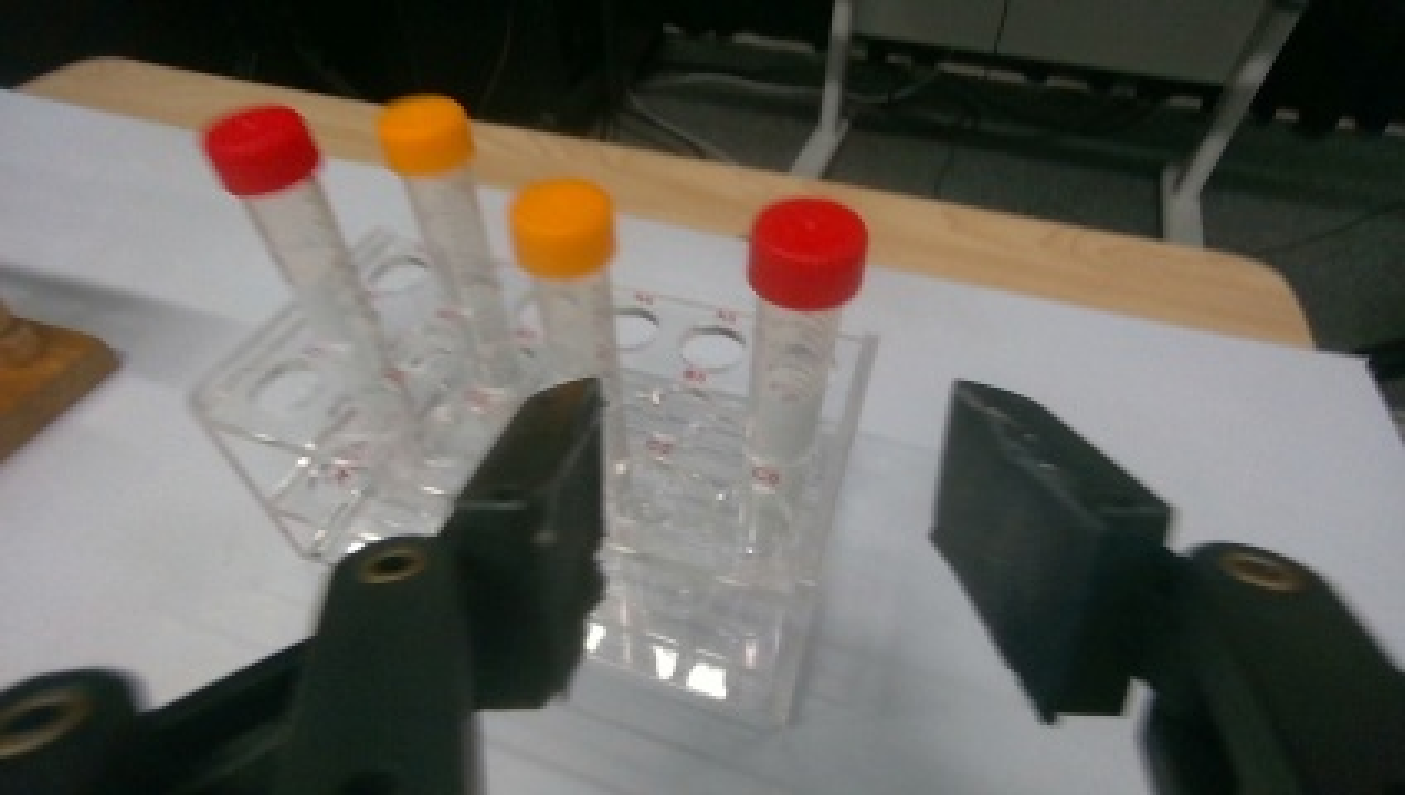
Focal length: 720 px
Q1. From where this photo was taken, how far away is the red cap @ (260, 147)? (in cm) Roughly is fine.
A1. 15 centimetres.

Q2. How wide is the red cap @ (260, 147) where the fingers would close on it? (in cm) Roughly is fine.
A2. 2 centimetres.

